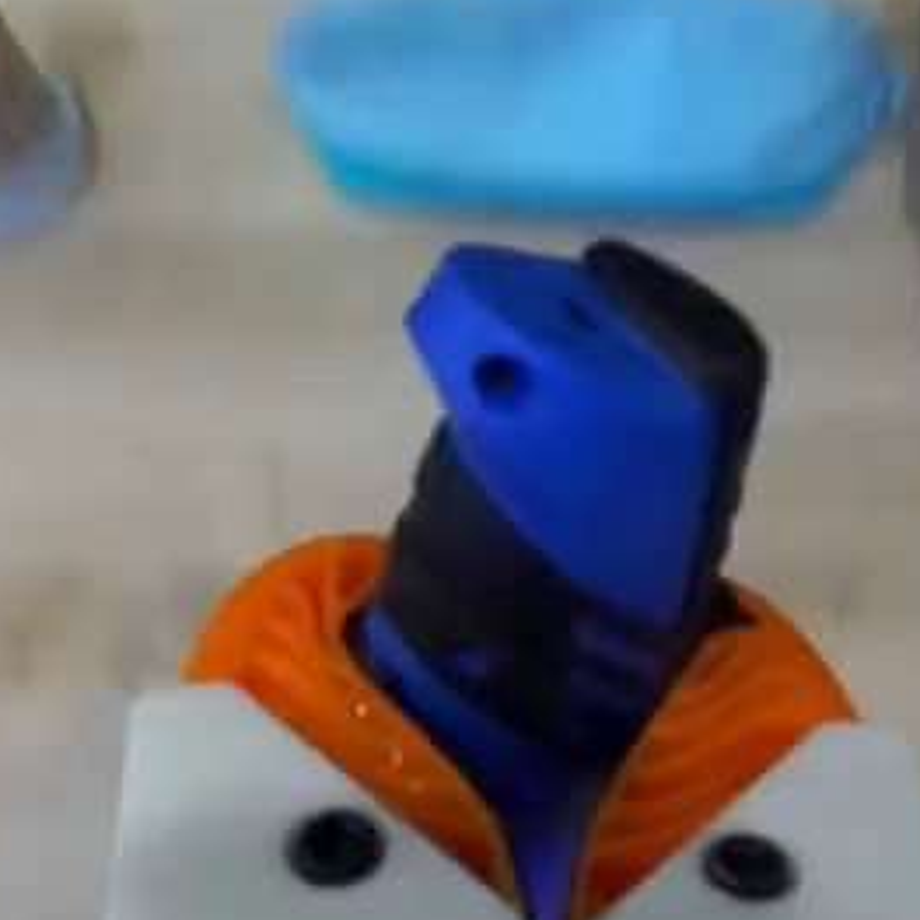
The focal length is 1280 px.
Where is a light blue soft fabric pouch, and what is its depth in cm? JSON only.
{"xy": [508, 82], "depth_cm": 47.9}
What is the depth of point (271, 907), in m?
0.12
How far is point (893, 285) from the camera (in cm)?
54.2
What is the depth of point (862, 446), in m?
0.52
